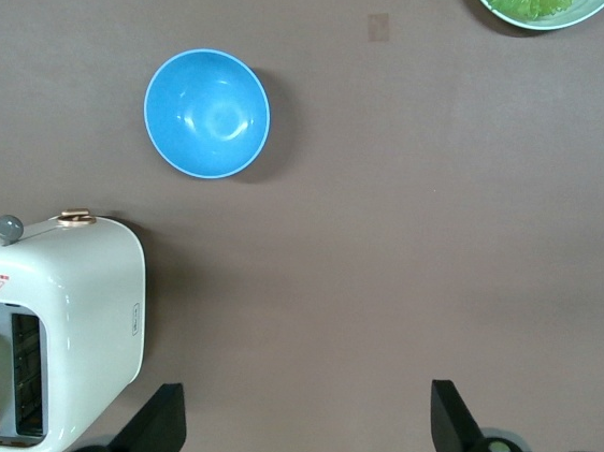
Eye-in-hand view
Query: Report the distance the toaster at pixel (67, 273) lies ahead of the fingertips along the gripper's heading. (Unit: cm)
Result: 22.3 cm
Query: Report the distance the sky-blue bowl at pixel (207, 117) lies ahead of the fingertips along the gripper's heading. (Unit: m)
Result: 0.336 m
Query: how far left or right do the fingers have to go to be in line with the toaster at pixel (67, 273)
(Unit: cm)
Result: Left by 24.2 cm
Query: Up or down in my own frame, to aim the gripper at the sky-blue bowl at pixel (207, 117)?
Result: Up
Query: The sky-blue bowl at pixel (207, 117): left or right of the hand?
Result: Left
